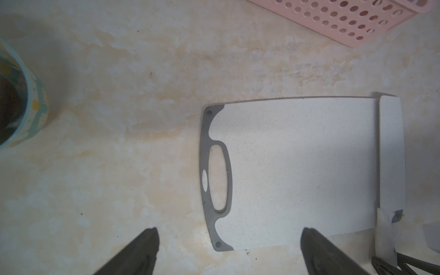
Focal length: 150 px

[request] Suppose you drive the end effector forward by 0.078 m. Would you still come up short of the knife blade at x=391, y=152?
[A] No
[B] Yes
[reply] [B] Yes
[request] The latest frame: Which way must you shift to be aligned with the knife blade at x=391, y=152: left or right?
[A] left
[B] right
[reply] [B] right
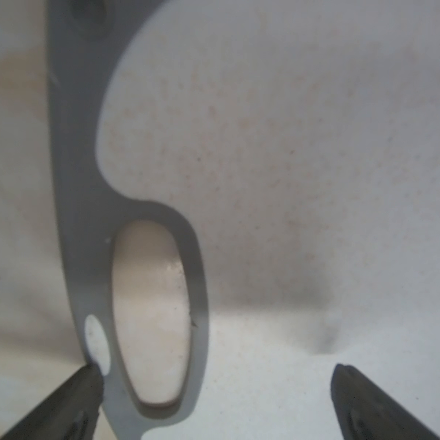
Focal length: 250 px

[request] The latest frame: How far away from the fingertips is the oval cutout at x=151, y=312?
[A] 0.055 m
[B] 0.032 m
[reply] [B] 0.032 m
